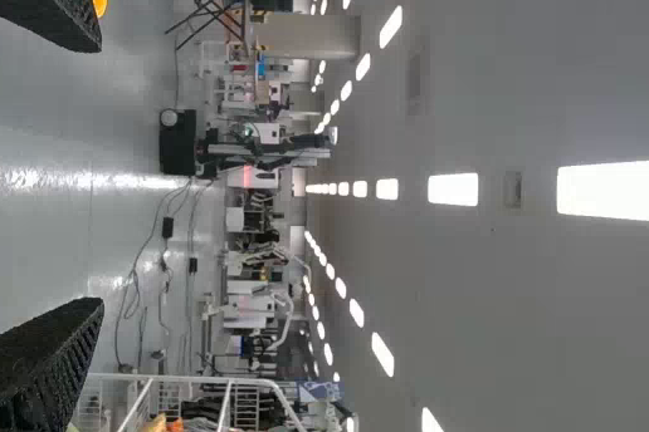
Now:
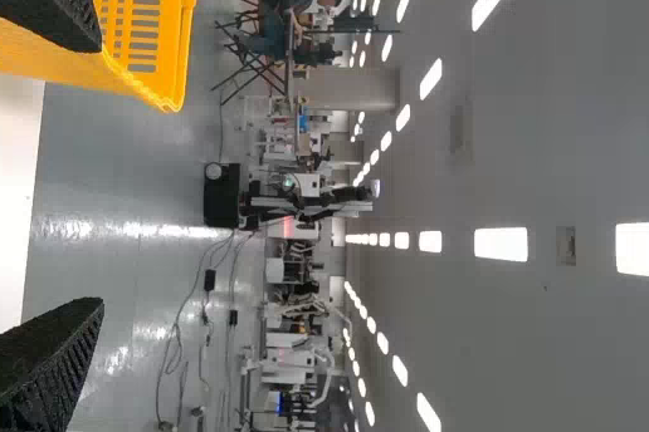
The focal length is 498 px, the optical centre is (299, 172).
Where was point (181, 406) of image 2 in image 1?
[141, 349]
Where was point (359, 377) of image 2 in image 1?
[318, 321]
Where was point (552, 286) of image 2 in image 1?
[499, 229]
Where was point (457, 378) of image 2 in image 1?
[409, 318]
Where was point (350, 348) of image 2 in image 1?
[310, 294]
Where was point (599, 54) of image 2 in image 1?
[552, 1]
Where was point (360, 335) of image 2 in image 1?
[319, 282]
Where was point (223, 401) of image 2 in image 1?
[184, 345]
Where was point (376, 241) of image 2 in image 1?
[335, 190]
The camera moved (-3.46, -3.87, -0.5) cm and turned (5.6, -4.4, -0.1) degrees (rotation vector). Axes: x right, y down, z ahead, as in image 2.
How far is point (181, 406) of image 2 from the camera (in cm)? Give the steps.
In image 1: (141, 349)
Lens distortion: small
With the camera's turn undone = (141, 349) rotated by (-5.6, 4.4, 0.1) degrees = (176, 401)
Shift in x = 176 - 181 = -5 px, too small to triangulate
Depth by eye ≈ 397.5 cm
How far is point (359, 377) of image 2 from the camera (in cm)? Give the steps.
In image 1: (318, 321)
Lens distortion: small
With the camera's turn undone = (318, 321) rotated by (-5.6, 4.4, 0.1) degrees = (358, 377)
Shift in x = 358 - 359 = -1 px, too small to triangulate
Depth by eye ≈ 892.4 cm
